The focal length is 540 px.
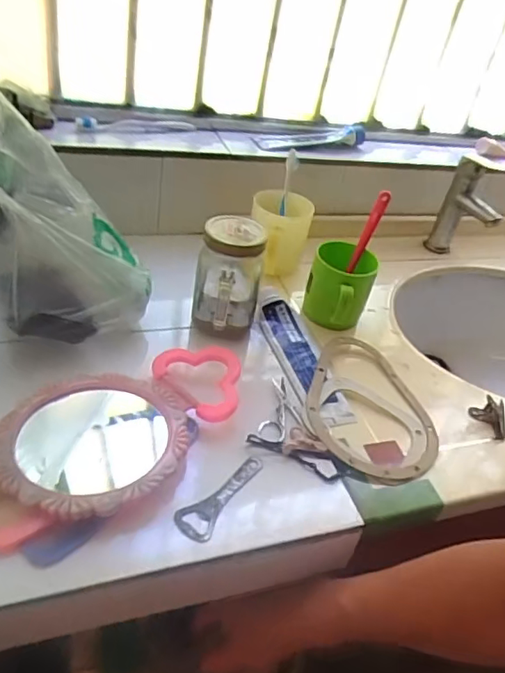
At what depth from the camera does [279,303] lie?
695 millimetres

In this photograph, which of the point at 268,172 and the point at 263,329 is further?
the point at 268,172

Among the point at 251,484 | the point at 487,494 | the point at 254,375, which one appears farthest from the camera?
the point at 254,375

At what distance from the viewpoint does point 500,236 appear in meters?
1.055

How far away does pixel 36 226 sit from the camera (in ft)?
1.638

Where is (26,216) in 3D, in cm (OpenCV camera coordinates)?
(-20.6, -10.9, 48.8)

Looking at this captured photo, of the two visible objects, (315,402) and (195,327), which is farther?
(195,327)

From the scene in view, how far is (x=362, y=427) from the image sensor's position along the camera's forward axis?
0.584 metres

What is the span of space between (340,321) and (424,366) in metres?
0.124

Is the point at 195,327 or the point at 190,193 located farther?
the point at 190,193

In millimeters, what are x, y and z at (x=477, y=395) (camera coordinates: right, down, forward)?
(276, 73, 658)

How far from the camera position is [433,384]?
0.672 meters

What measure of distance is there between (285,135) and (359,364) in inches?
16.88

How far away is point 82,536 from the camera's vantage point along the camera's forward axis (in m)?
0.425

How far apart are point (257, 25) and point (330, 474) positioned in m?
0.923

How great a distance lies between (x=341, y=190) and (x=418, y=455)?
20.41 inches

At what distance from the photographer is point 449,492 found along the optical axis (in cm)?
53.9

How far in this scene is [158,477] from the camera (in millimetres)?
459

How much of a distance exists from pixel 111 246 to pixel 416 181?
1.910ft

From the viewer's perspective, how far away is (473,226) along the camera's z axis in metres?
1.035

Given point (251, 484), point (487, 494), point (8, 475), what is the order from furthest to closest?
point (487, 494) > point (251, 484) > point (8, 475)

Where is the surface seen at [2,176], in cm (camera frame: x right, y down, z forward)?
(-28.6, -18.3, 61.3)

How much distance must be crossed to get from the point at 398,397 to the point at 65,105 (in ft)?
2.062
